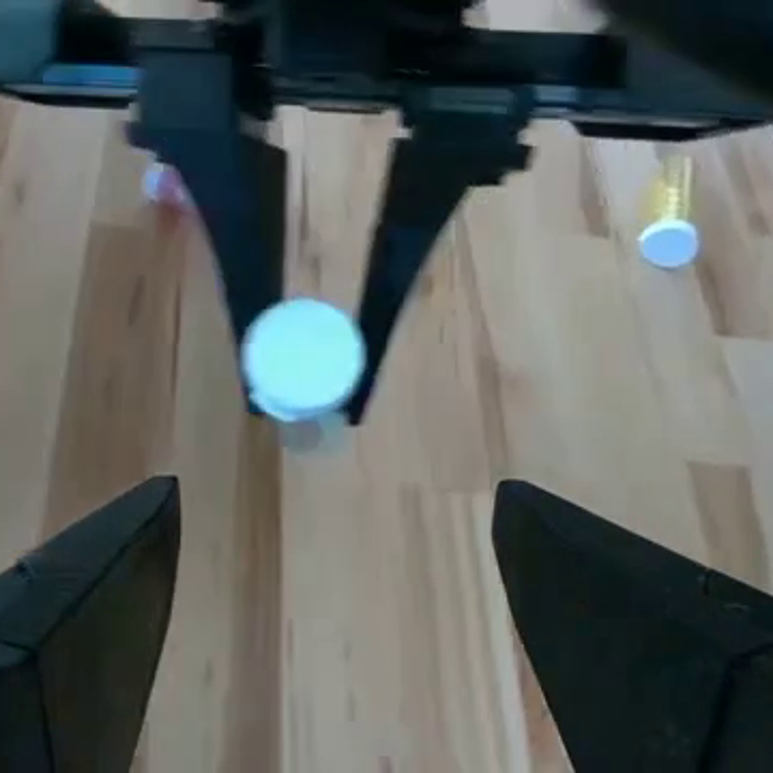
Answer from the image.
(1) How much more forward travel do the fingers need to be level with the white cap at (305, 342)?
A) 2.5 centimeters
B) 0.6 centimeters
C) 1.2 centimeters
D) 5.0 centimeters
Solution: D
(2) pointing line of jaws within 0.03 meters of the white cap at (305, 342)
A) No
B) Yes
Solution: B
